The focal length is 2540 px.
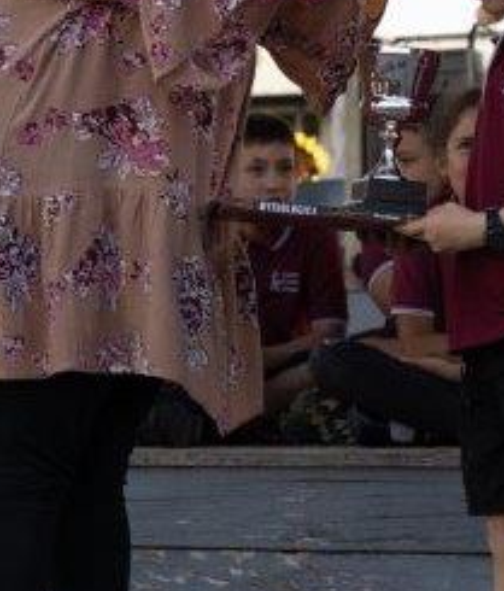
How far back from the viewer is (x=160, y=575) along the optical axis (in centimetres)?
468

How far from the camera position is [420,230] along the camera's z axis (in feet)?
11.7

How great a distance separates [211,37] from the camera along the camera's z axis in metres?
3.65

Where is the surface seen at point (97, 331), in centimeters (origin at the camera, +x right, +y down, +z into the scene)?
(-23, 5, 376)

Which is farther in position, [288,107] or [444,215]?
[288,107]

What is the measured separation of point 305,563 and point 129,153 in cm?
106

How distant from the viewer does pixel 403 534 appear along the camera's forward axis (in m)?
4.48

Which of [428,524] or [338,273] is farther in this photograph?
[338,273]

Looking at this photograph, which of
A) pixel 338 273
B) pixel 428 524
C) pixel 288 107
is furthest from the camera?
pixel 288 107

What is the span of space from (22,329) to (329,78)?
25.9 inches

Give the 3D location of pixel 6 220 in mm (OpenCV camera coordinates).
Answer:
(-364, -111, 3770)

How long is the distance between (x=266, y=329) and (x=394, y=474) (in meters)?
1.23

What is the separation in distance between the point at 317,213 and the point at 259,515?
3.81 feet

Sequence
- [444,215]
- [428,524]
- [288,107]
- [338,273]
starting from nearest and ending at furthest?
[444,215] → [428,524] → [338,273] → [288,107]

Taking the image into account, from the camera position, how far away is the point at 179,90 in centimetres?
380

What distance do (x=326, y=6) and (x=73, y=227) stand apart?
1.87 feet

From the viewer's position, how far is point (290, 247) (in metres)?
5.65

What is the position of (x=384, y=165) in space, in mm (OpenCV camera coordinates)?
(201, -197, 3832)

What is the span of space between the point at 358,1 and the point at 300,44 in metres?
0.12

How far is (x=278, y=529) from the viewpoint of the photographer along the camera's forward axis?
4.56 metres

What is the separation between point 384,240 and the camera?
390 centimetres

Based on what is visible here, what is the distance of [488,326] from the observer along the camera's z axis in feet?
12.0

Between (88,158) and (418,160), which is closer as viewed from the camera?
(88,158)
